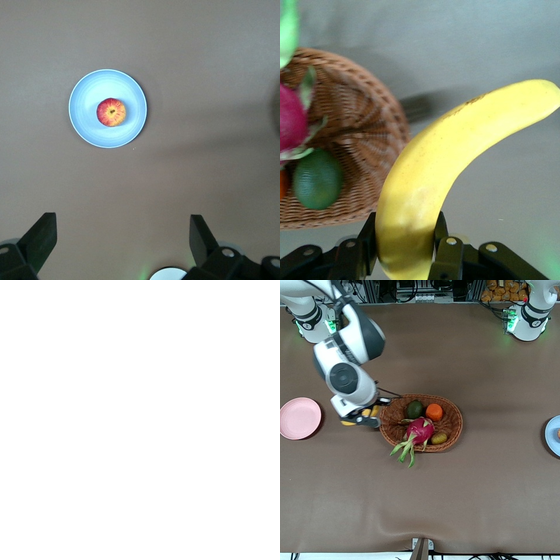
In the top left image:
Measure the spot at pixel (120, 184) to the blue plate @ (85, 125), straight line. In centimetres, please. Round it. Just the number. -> 19
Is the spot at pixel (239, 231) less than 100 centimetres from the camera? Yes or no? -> Yes
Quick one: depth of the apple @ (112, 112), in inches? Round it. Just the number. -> 21
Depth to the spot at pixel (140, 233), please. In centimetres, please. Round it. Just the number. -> 67
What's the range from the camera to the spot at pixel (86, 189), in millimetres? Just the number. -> 643
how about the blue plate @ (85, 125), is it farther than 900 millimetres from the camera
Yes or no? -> No
